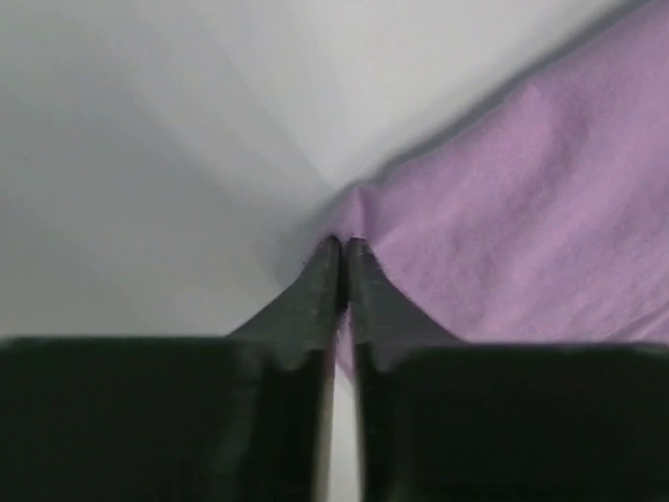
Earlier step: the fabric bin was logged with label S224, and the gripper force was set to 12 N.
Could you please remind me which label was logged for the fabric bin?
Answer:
Label S224.
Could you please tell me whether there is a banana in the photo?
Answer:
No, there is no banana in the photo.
remaining end effector advance to the lavender cloth at pixel column 579, row 202 (mm)? Just the number.
Answer:
12
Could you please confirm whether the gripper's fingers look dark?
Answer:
Yes, they look dark.
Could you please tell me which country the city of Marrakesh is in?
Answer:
Marrakesh is in Morocco.
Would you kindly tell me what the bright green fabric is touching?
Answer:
The fabric is actually a pinkish-purple colour rather than bright green, and it is touching the gripper's tips.
Is the lavender cloth at pixel column 579, row 202 within 30 mm of the gripper's line of approach?
Answer:
no
